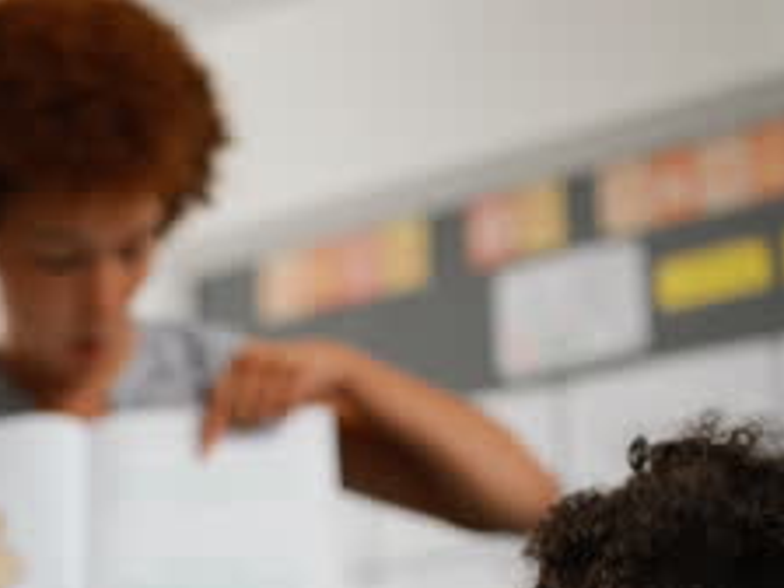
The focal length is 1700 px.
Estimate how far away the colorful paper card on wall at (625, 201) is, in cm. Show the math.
Opposite edges: (621, 161), (621, 234)
Physical size ≈ 9.1 cm
Size in the image = 234 - 161 = 73 px
Distance = focal length · physical size / size in the image = 1700 · 9.1 / 73 = 211.9 cm
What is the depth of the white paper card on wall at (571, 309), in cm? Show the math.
Opposite edges: (490, 309), (651, 309)
Physical size ≈ 20.2 cm
Size in the image = 651 - 490 = 161 px
Distance = focal length · physical size / size in the image = 1700 · 20.2 / 161 = 213.3 cm
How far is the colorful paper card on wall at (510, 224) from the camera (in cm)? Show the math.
Opposite edges: (464, 238), (568, 211)
Physical size ≈ 13.9 cm
Size in the image = √((568 - 464)² + (238 - 211)²) = 107 px
Distance = focal length · physical size / size in the image = 1700 · 13.9 / 107 = 220.8 cm
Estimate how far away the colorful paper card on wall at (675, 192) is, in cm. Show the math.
Opposite edges: (679, 149), (678, 221)
Physical size ≈ 8.8 cm
Size in the image = √((679 - 678)² + (221 - 149)²) = 72 px
Distance = focal length · physical size / size in the image = 1700 · 8.8 / 72 = 207.8 cm
